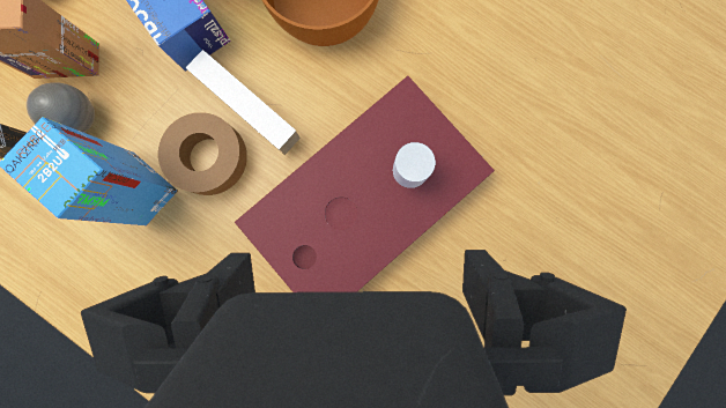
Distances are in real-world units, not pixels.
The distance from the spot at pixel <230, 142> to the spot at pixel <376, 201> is 12.8 centimetres.
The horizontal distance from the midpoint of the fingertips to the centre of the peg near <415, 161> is 8.1 centimetres.
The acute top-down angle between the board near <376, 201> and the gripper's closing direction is 40°.
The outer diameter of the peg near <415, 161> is 2.9 centimetres.
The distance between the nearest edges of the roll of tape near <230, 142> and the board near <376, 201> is 2.9 centimetres.
